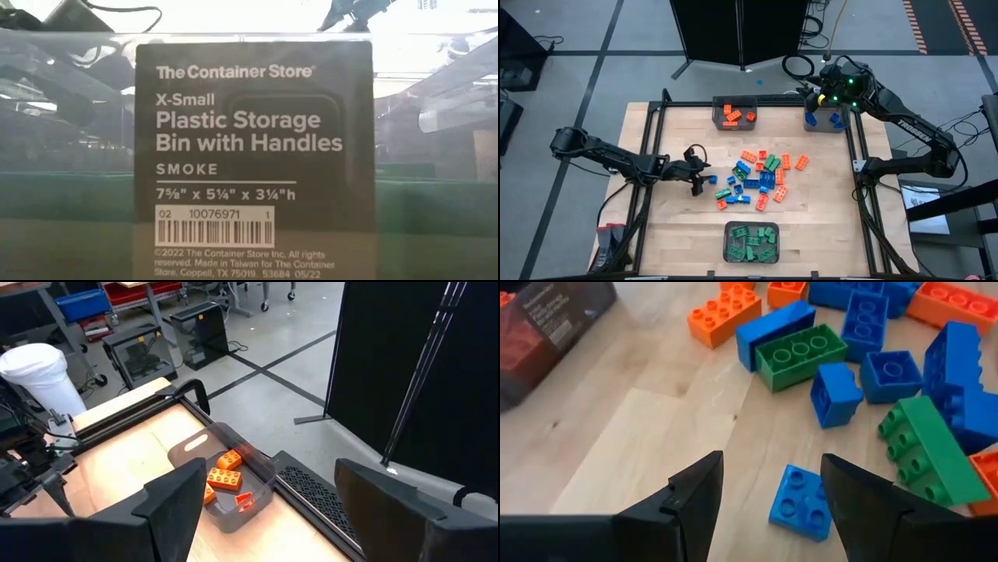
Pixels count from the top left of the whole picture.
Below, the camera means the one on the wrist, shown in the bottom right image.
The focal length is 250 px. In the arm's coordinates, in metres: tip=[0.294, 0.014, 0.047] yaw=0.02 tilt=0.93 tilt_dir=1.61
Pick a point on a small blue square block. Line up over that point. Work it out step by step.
Small blue square block: pixel (798, 503)
Going straight down, the gripper lands at: (770, 501)
Gap right in the picture ≈ 0.016 m
Gap up in the picture ≈ -0.001 m
Picture right, in the arm's axes = (cos(yaw), sin(yaw)) = (cos(0.02), sin(0.02)) = (1.000, 0.020)
Picture up, in the arm's axes = (-sin(yaw), cos(yaw)) = (-0.020, 1.000)
Move = gap right * picture right + gap up * picture up = 0.016 * (1.000, 0.020) + (-0.001) * (-0.020, 1.000) = (0.016, -0.001) m
Target = tip + move = (0.294, 0.014) + (0.016, -0.001) = (0.310, 0.013) m
Distance to move = sqrt(0.016^2 + (-0.001)^2) = 0.016 m
Lined up before moving (within 0.02 m)? 0.016 < 0.02, so yes
